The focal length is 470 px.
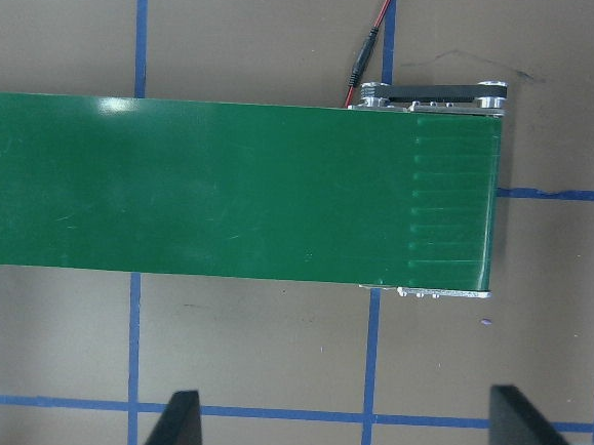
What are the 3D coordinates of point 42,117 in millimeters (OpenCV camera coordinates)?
(-216, -89, 407)

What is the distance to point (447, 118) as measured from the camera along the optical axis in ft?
1.289

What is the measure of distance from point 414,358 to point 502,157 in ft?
0.720

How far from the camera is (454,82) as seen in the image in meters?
0.457

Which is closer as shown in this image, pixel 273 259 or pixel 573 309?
pixel 273 259

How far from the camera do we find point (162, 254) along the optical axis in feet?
1.348

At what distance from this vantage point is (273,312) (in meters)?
0.483

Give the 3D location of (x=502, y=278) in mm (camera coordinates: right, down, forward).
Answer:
(206, 56, 472)

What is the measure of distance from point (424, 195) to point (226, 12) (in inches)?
10.18

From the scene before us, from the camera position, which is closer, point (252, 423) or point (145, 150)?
point (145, 150)

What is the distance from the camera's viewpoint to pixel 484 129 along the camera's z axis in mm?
393

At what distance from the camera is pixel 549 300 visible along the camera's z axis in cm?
47.2

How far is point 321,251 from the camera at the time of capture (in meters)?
0.406

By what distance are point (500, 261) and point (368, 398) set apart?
19.3cm

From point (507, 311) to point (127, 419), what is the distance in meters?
0.407

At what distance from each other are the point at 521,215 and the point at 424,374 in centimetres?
18.8

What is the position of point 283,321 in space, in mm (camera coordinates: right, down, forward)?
(-14, 101, 483)

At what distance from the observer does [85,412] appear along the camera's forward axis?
49.9cm

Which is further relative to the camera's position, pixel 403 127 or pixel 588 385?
pixel 588 385

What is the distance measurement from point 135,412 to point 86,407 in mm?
52

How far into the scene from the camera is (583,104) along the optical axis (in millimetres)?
455
